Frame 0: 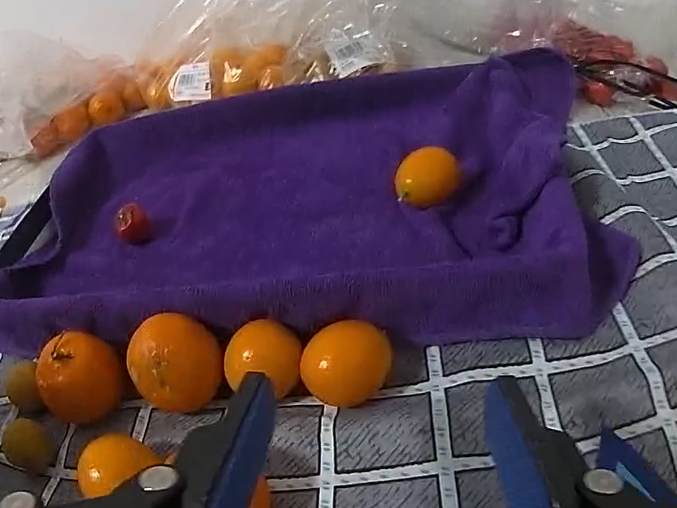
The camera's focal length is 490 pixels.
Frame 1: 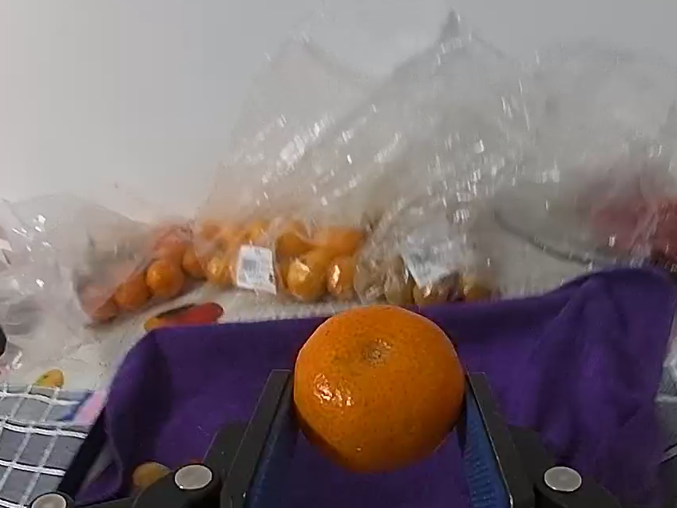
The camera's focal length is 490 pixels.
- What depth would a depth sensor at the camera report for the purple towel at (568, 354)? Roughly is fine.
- 266 mm
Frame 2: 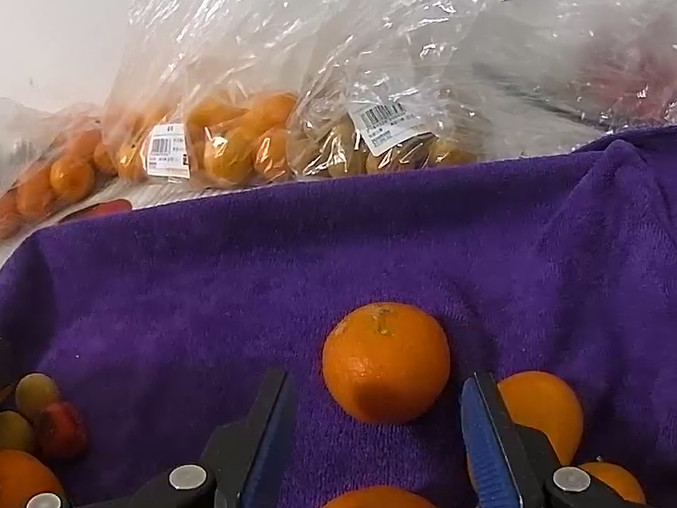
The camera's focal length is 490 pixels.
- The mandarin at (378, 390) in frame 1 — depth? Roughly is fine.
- 102 mm
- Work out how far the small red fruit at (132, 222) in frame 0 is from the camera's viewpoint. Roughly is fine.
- 270 mm
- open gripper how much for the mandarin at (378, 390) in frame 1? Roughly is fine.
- 39 mm
